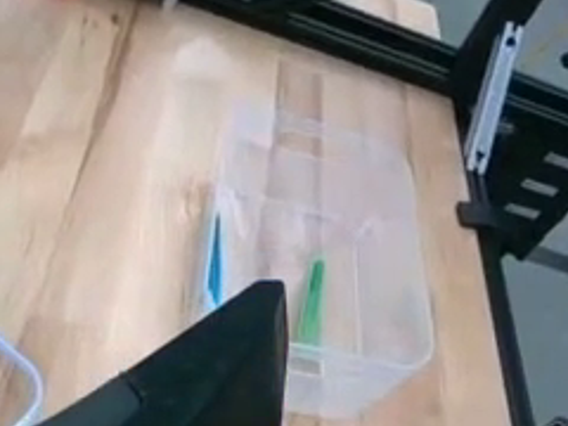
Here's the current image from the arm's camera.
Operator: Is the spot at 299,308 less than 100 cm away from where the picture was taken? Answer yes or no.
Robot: yes
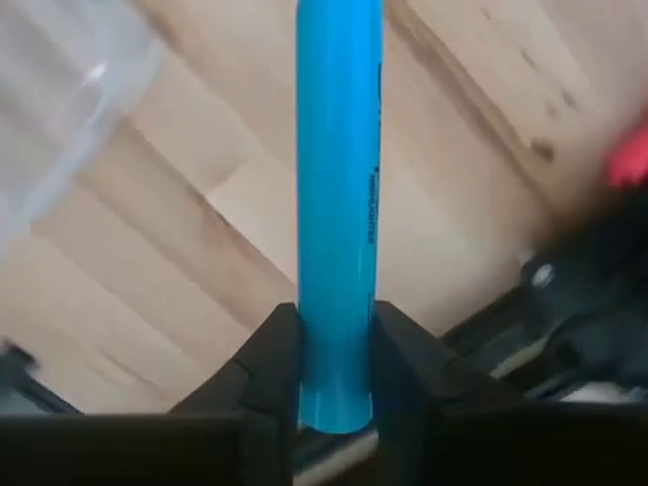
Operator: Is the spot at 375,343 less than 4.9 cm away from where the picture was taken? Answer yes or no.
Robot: no
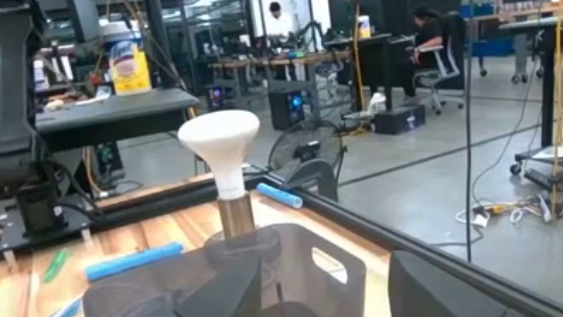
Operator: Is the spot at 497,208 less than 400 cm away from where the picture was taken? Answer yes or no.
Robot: yes
